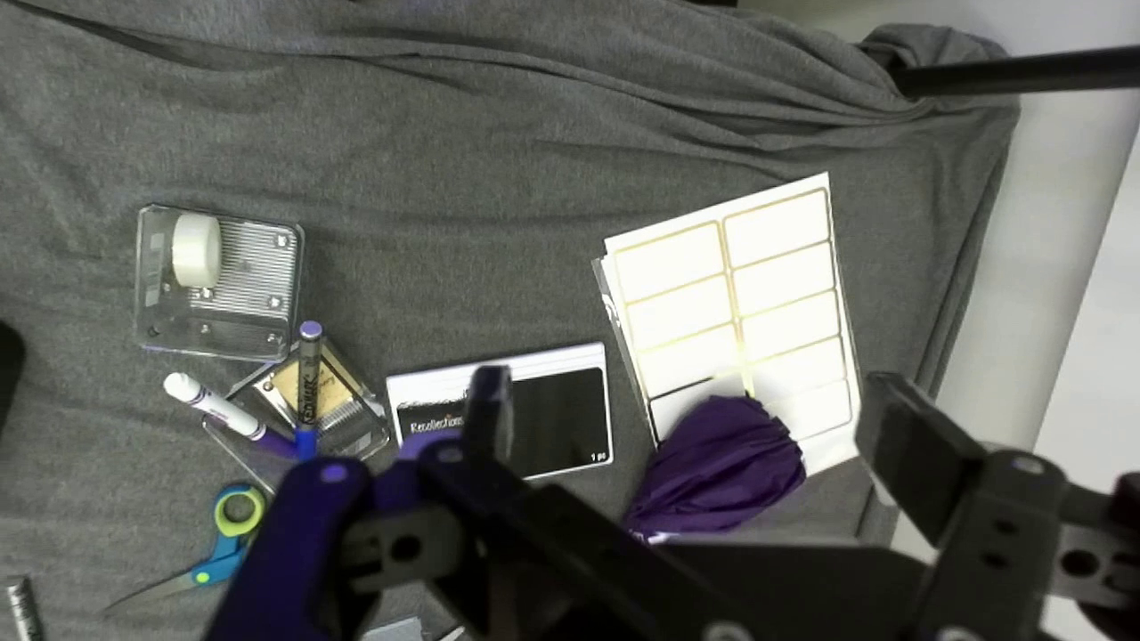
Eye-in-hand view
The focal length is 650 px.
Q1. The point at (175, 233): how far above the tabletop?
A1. 44 mm

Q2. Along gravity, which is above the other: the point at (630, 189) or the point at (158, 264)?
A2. the point at (158, 264)

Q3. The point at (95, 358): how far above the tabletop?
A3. 0 mm

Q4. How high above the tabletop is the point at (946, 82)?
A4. 55 mm

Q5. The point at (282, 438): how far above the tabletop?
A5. 51 mm

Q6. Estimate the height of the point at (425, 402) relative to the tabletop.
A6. 15 mm

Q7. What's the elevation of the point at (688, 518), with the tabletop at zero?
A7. 74 mm

